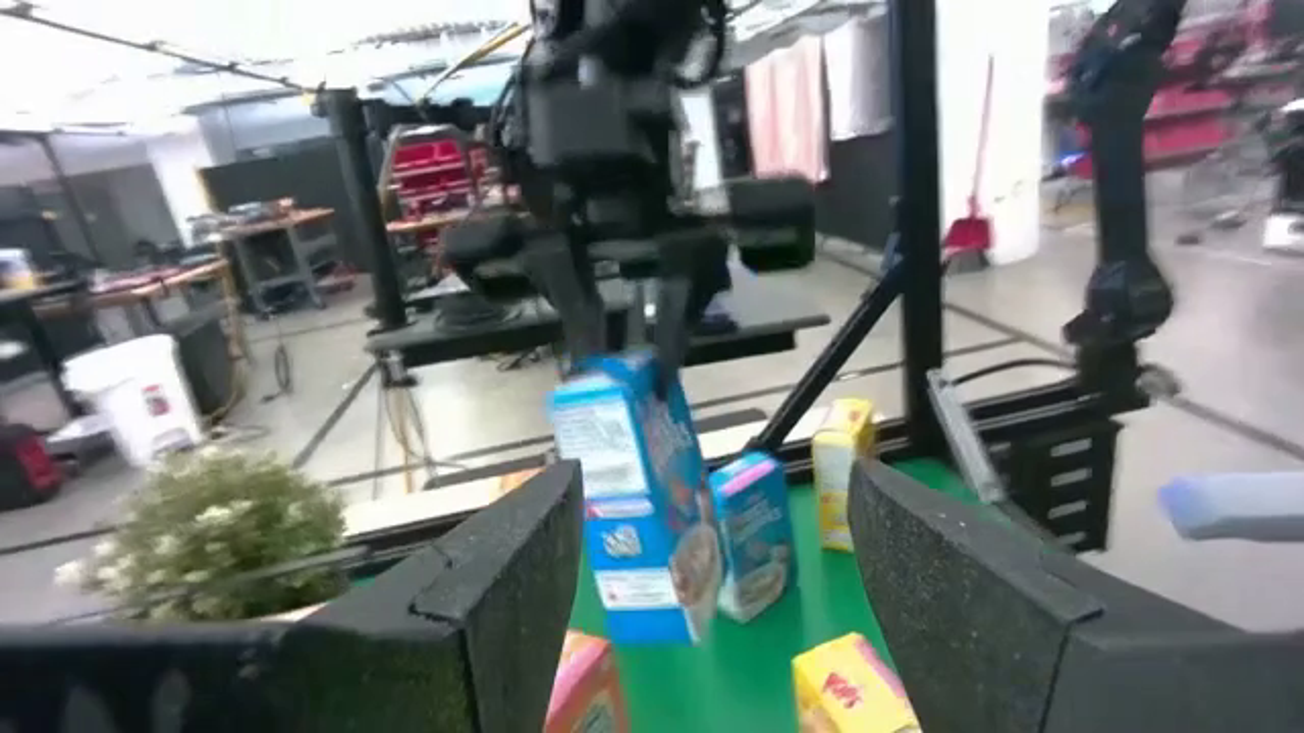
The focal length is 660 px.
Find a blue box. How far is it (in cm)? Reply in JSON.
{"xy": [622, 430], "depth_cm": 27.4}
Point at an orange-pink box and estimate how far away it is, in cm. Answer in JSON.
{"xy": [595, 685], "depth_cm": 37.3}
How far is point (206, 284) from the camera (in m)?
4.509
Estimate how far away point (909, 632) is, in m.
0.086
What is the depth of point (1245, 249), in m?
4.028
